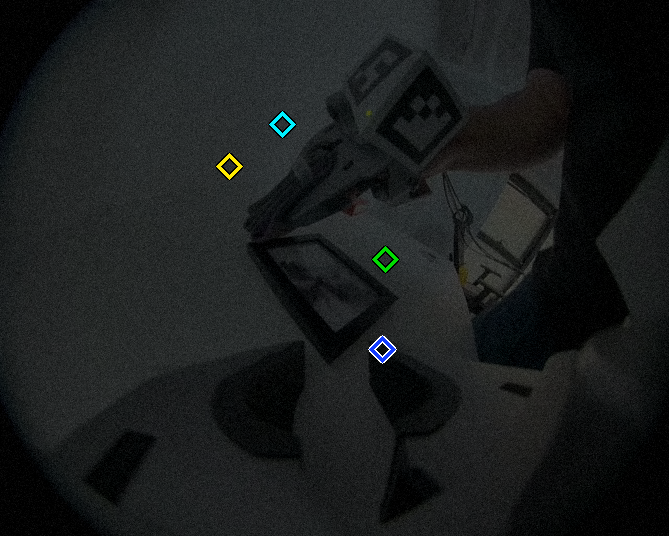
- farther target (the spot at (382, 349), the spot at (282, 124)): The spot at (282, 124)
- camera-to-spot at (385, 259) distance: 29 cm
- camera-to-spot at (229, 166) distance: 31 cm
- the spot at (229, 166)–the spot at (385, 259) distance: 43 cm
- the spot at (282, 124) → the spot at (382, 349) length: 55 cm
